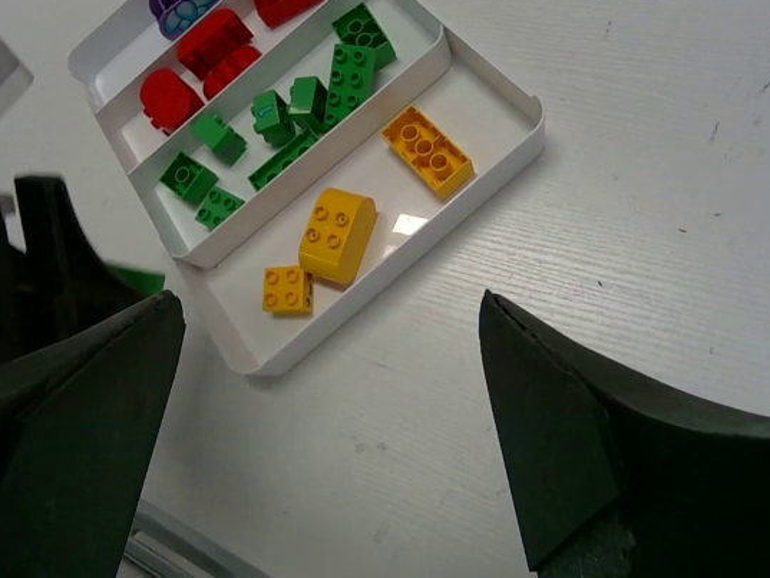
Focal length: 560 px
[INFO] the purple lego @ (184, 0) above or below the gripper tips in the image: above
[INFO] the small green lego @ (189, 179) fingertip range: 33.7 cm
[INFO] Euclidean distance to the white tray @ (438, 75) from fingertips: 31.6 cm
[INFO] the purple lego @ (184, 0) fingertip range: 42.8 cm
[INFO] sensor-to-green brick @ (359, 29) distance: 44.6 cm
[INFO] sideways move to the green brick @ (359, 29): 0.8 cm right
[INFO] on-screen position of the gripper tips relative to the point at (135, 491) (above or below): above
